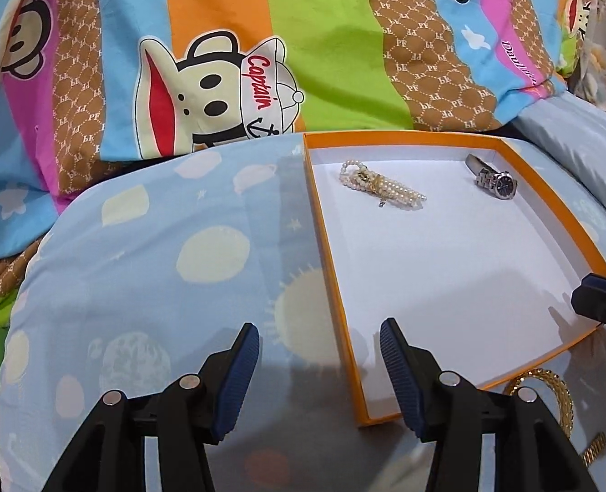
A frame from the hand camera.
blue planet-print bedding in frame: yes
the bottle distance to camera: can't see any bottle
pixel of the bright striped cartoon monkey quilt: x=226, y=50
